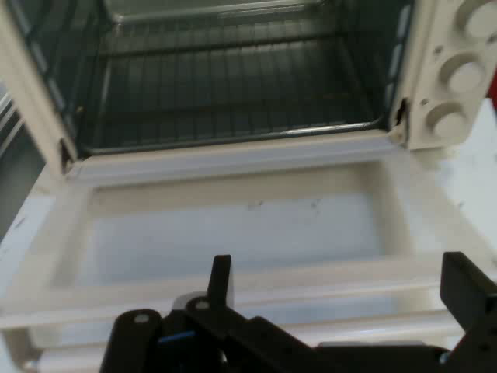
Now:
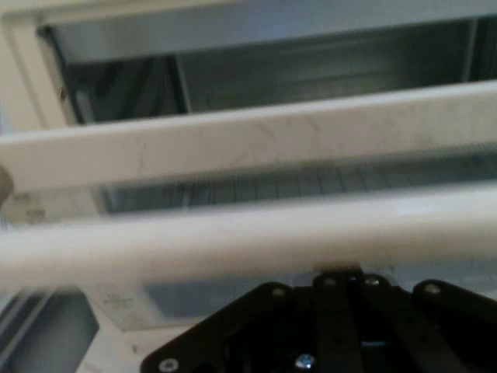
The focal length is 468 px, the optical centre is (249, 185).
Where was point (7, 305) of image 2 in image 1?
out of view
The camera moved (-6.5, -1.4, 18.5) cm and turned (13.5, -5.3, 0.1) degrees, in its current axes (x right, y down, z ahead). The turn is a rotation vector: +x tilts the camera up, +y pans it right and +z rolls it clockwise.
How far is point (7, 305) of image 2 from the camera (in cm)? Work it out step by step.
Match in image 1: out of view, so can't triangulate
Depth by eye ≈ 50.3 cm
